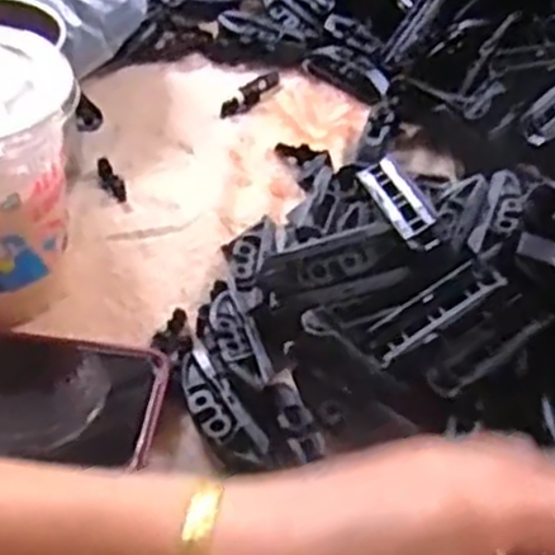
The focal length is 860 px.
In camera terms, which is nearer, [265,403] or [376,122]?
[265,403]

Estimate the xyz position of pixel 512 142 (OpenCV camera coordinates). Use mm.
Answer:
(138, -79, 494)

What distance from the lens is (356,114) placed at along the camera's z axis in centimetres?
57.6

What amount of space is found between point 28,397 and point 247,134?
214mm

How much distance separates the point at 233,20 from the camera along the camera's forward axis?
0.639 metres

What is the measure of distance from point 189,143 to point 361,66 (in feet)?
0.463

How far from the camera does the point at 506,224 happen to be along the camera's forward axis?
418 millimetres

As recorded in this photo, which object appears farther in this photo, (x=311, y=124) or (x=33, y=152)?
(x=311, y=124)

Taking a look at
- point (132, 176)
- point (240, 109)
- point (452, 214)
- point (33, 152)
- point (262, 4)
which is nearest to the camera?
point (33, 152)

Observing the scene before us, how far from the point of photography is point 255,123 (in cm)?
56.7

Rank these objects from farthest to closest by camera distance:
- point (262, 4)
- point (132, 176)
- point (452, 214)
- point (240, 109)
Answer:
point (262, 4) > point (240, 109) > point (132, 176) > point (452, 214)

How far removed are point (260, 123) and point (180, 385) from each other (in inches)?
9.10

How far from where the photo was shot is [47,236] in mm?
408

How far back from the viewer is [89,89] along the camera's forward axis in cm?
58.4

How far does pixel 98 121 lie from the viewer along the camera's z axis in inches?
21.18

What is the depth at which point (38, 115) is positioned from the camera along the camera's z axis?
0.362 meters

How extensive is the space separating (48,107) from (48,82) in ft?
0.052

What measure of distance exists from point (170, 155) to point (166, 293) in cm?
12.0

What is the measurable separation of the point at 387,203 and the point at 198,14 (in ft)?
0.949

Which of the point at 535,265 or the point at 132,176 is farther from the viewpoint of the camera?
the point at 132,176

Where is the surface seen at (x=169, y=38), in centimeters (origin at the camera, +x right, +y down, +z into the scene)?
(-7.7, -17.1, 62.8)

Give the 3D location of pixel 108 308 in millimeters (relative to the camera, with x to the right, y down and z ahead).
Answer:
(-86, 16, 444)

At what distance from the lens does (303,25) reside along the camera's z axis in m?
0.633
